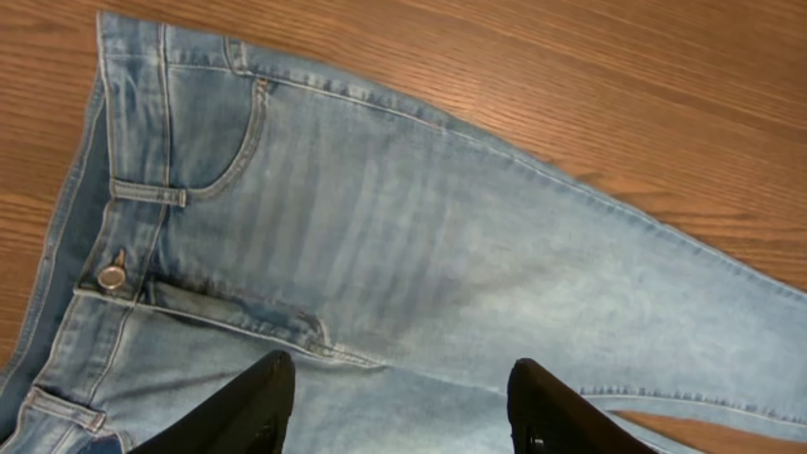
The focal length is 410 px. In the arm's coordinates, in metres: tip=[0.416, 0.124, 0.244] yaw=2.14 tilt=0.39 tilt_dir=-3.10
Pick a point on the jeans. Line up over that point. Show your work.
Jeans: pixel (416, 252)
Going straight down, the gripper lands at: (341, 232)
Gap right in the picture ≈ 0.063 m
Gap up in the picture ≈ -0.018 m
Picture right, in the arm's axes = (cos(yaw), sin(yaw)) = (cos(2.14), sin(2.14)) = (-0.539, 0.842)
Picture up, in the arm's axes = (-sin(yaw), cos(yaw)) = (-0.842, -0.539)
Move = gap right · picture right + gap up · picture up = 0.063 · (-0.539, 0.842) + (-0.018) · (-0.842, -0.539) = (-0.019, 0.063) m
Goal = tip + move = (0.416, 0.124) + (-0.019, 0.063) = (0.397, 0.187) m
Distance to move = √((-0.019)² + 0.063²) = 0.066 m
Lined up already (within 0.02 m)? 0.066 ≥ 0.02, so no
